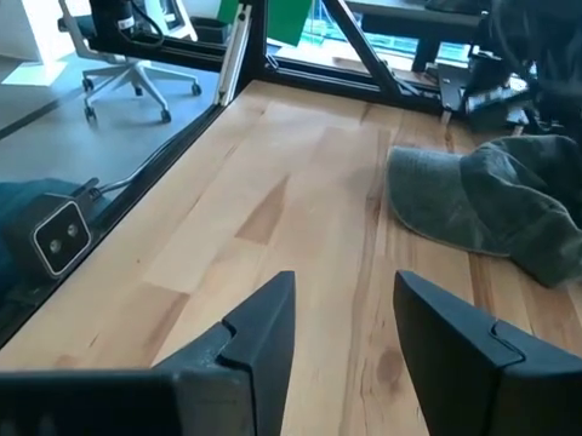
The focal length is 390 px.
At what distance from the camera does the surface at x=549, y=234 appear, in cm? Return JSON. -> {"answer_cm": 31.3}
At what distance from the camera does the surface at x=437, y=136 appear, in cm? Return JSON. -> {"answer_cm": 53.7}
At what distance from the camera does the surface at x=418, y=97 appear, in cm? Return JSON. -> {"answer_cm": 58.6}
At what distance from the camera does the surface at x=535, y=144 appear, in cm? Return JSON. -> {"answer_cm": 35.9}
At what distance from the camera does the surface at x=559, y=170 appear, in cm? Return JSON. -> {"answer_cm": 35.2}
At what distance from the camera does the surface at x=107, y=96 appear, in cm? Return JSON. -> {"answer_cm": 233.5}
